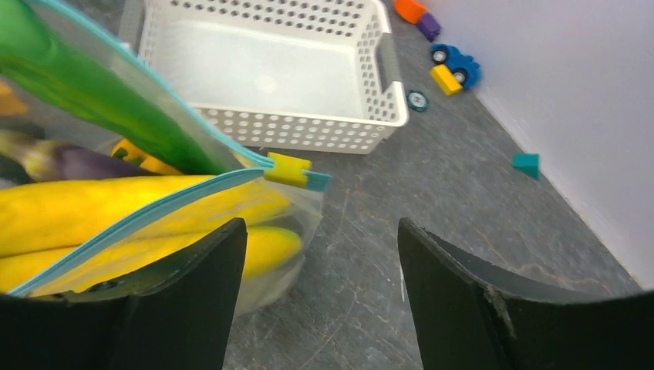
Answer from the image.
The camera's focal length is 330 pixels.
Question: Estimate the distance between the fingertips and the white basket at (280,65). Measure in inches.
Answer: Something like 14.2 inches.

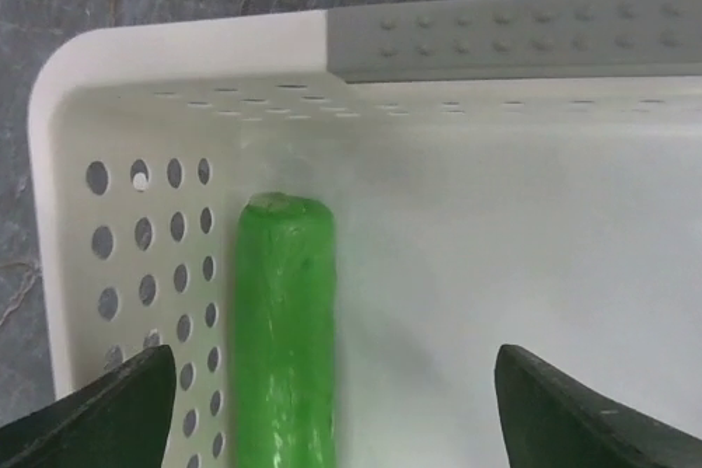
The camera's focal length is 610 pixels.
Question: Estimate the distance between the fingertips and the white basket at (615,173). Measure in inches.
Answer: Something like 3.8 inches.

